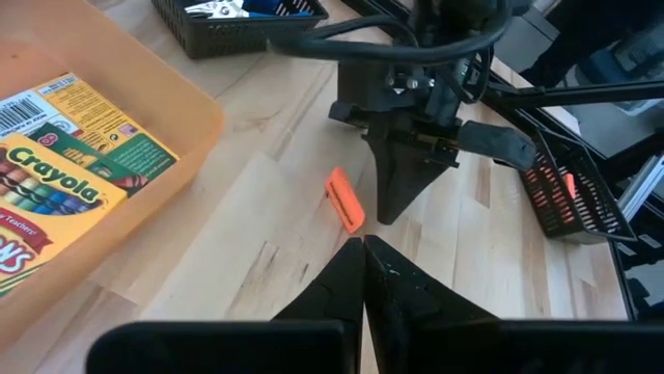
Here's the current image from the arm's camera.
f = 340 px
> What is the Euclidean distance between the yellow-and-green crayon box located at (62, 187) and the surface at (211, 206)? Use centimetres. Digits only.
9.0
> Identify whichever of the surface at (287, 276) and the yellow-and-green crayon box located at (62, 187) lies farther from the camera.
surface at (287, 276)
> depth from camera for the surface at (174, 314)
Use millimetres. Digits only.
209
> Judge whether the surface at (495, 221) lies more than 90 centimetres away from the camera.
No
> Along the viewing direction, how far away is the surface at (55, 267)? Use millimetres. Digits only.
153
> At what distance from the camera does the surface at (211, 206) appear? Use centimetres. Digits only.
25.4
